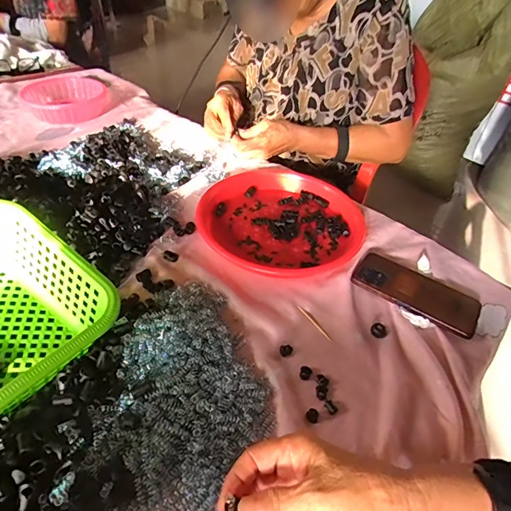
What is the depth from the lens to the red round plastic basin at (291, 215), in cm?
62.3
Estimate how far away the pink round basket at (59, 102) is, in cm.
87.4
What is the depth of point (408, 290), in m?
0.529
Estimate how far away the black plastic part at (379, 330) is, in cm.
48.4
